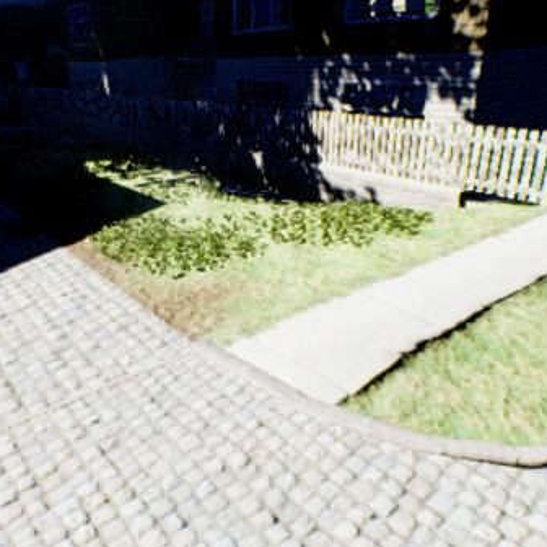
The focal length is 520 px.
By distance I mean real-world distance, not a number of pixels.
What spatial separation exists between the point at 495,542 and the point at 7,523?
10.6ft

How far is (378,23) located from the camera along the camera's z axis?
1432 cm

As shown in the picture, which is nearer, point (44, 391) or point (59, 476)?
point (59, 476)

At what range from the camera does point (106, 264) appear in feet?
25.4

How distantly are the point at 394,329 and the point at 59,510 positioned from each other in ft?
12.5

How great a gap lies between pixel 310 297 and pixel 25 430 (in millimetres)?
3615

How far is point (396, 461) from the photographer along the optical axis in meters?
4.14

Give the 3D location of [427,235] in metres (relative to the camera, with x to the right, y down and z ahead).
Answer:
(2.39, -0.62, 8.93)

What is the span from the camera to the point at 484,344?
18.5 feet

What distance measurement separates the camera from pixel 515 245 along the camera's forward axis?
27.1ft

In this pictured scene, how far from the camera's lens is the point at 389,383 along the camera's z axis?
497 centimetres

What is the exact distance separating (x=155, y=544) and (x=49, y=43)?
50.4m

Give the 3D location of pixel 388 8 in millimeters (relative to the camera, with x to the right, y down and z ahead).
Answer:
(6184, -14930, 30753)

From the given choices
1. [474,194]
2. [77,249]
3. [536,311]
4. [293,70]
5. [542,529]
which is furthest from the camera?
[293,70]

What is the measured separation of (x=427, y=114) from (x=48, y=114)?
21.8 metres

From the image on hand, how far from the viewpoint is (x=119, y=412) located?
453 centimetres

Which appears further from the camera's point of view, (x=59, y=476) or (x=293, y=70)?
(x=293, y=70)

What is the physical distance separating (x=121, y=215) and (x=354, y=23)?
29.8 feet

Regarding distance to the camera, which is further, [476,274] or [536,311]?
[476,274]

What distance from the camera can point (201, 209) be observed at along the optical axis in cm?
1038

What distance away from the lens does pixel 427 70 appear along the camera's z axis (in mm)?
13724

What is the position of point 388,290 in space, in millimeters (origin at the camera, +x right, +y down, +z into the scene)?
(1355, 212, 6766)

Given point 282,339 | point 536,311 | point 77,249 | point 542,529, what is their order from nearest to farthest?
1. point 542,529
2. point 282,339
3. point 536,311
4. point 77,249
